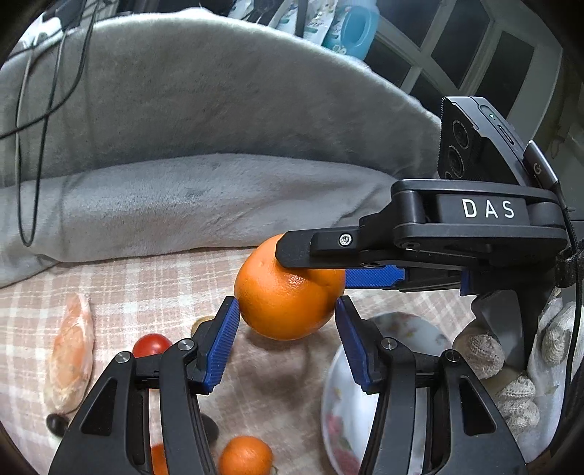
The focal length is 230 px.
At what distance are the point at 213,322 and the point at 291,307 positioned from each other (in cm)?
3.9

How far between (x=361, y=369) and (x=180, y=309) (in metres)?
0.146

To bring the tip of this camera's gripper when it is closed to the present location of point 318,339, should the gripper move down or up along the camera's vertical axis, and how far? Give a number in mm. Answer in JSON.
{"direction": "down", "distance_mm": 49}

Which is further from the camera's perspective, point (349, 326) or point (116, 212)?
point (116, 212)

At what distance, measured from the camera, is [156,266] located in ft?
0.572

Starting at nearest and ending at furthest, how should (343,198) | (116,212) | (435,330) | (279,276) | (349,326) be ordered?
(349,326) < (279,276) < (116,212) < (435,330) < (343,198)

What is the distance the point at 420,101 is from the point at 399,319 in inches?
63.07

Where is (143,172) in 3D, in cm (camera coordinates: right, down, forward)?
(-11.6, -5.7, 14.8)

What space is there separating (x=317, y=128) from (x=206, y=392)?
237 millimetres

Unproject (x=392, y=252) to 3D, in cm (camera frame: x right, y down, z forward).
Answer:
(3.8, 0.3, 7.5)

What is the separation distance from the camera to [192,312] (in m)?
0.162

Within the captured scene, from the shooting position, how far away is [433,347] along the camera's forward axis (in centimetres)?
17.9

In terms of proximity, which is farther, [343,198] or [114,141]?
[343,198]

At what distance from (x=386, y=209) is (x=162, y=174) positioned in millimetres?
166

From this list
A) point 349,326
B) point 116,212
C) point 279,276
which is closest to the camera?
point 349,326

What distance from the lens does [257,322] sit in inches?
4.58

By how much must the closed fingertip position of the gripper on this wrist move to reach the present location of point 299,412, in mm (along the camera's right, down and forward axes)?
(9, 92, 4)

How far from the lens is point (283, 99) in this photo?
17.4 cm

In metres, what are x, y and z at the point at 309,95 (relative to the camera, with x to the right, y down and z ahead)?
(0.021, -0.140, 0.179)

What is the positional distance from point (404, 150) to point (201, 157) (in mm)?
283

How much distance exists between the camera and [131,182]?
0.141 m

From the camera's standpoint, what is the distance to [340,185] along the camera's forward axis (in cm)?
25.4

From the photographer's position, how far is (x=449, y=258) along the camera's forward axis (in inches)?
2.74

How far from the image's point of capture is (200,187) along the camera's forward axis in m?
0.171

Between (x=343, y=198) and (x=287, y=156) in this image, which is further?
(x=343, y=198)

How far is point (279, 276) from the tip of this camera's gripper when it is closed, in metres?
0.025

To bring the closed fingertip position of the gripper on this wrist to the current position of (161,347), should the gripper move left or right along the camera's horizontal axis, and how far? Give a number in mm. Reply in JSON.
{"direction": "left", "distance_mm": 78}
